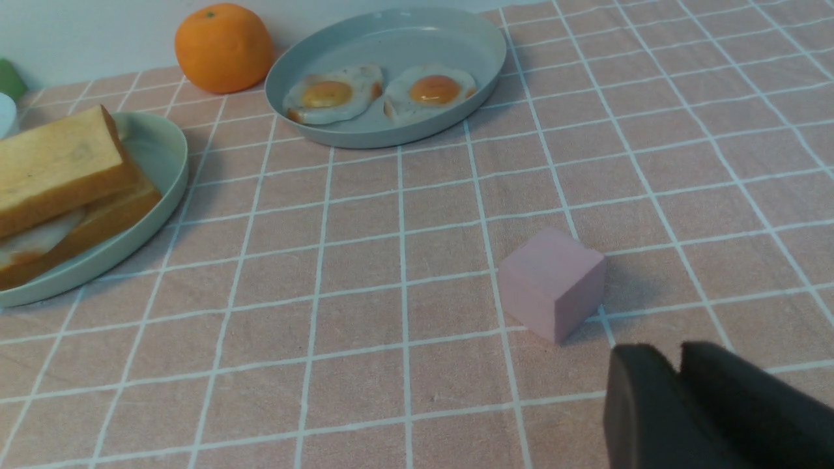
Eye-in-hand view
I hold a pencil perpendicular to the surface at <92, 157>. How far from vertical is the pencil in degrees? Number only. 5
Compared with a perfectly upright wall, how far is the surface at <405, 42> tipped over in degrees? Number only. 86
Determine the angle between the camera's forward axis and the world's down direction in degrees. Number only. 48
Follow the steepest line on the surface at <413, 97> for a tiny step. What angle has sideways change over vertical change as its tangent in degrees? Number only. 78
